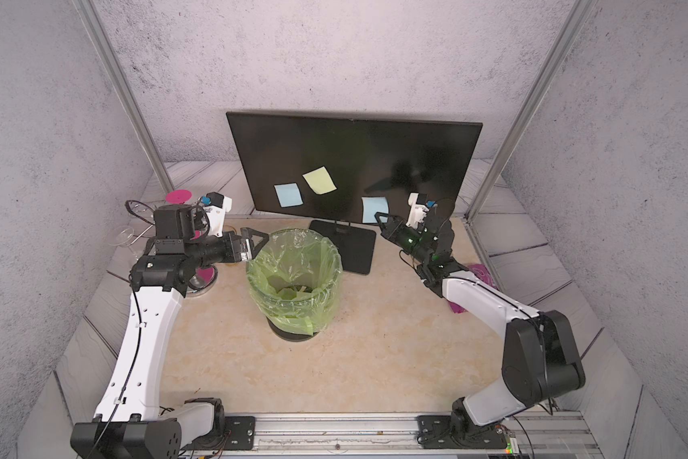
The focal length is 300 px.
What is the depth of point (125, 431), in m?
0.425
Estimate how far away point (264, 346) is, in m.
0.890
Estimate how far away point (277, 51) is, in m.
0.823
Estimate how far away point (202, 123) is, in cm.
97.4
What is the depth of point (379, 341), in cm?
90.1
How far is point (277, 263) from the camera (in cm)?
83.8
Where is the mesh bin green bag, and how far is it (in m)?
(294, 274), 0.892 m
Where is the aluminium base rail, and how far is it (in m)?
(574, 430), 0.758 m
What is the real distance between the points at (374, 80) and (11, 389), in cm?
108.4
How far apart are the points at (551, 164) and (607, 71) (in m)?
0.235
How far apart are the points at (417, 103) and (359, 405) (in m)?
0.877
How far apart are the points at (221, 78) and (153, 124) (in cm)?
27.9
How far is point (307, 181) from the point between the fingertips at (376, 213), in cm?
22.0
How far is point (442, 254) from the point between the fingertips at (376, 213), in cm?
22.4
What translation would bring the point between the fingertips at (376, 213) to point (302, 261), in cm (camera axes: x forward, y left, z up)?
3.3, 20.7, -13.6
